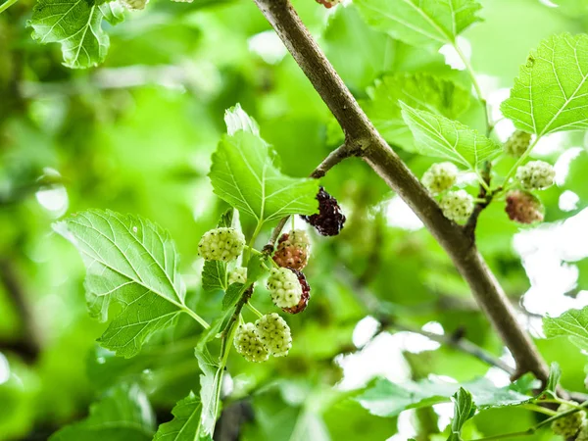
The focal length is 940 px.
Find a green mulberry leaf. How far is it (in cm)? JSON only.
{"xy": [126, 274], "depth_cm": 30.1}
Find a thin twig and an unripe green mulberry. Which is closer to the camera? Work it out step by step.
Thin twig: pixel (398, 325), depth ≈ 45.5 cm
Unripe green mulberry: pixel (221, 244), depth ≈ 28.8 cm
Compare the depths: 28.8 < 45.5
Closer to the camera: unripe green mulberry
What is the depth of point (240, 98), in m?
0.55
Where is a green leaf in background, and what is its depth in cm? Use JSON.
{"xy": [437, 394], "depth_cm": 32.7}
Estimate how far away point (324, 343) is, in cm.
53.9
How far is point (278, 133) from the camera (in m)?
0.48
